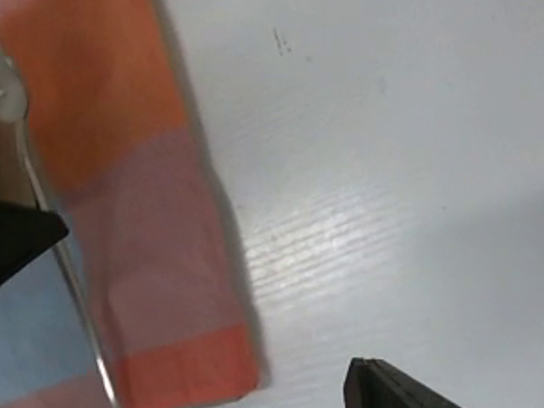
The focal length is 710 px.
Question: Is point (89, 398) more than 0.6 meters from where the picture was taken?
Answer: nope

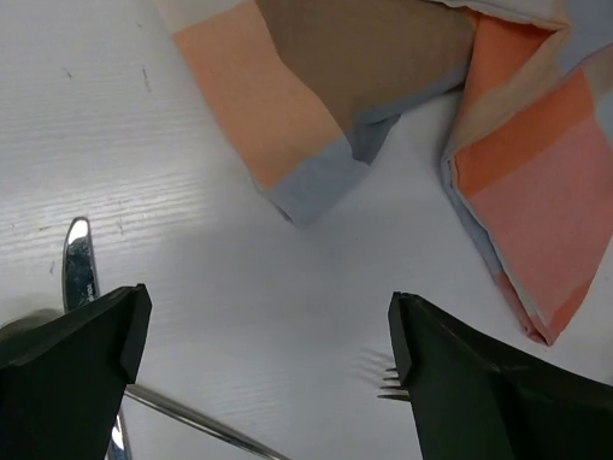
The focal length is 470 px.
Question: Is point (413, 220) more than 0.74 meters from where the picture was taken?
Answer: nope

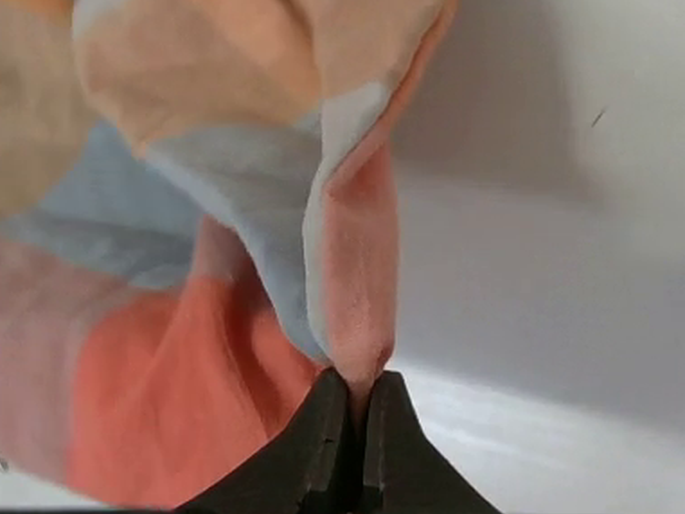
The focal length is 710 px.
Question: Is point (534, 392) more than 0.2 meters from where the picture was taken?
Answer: yep

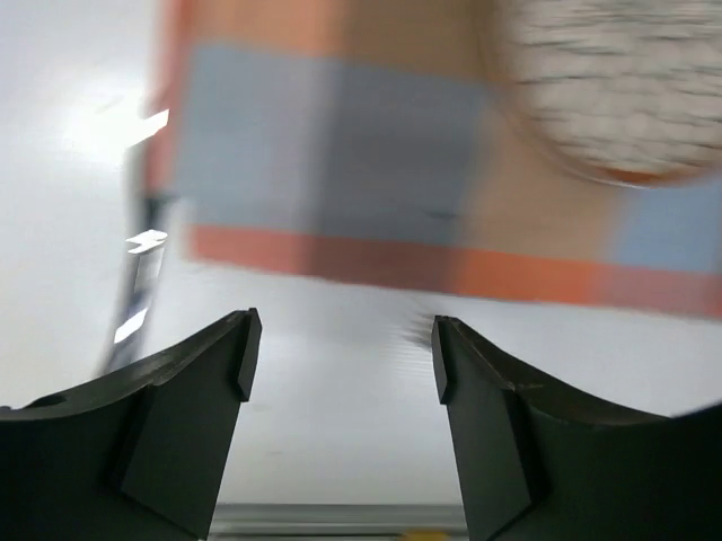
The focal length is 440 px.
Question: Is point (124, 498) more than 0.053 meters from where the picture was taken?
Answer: yep

